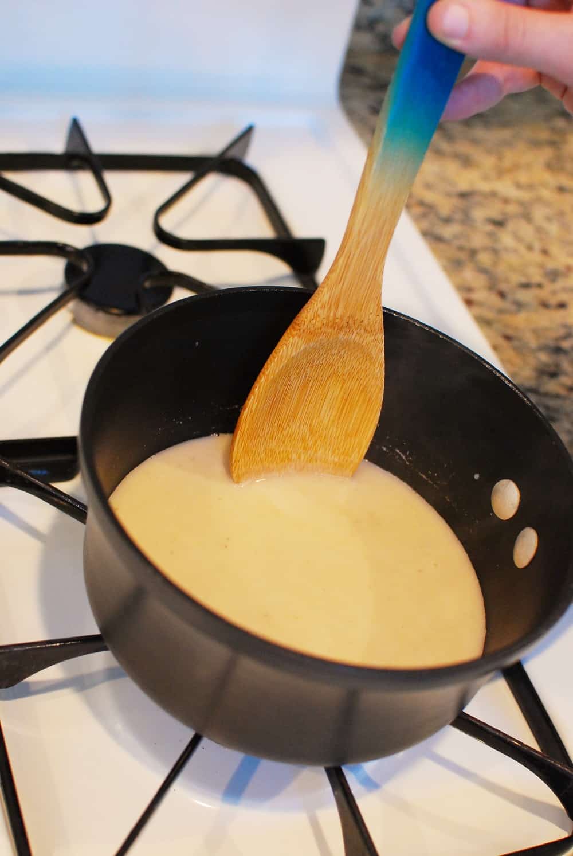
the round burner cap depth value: 83.3 centimetres
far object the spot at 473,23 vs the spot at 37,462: the spot at 37,462
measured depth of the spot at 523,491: 73.3 centimetres
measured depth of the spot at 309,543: 75.4 centimetres
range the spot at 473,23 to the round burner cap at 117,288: 29.6 centimetres
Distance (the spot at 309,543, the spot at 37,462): 15.9 centimetres
